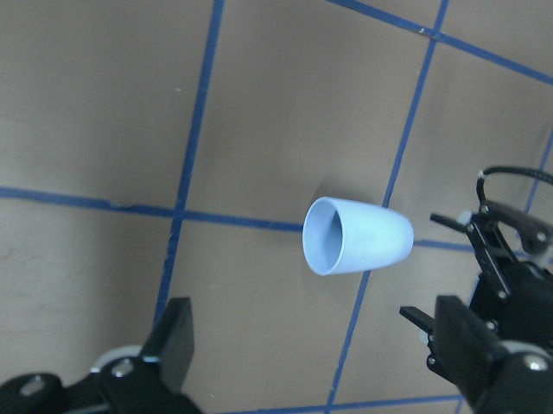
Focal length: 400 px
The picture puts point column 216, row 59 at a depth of 379 mm.
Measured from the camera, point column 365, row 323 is 523 mm away.
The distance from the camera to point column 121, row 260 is 393 mm.
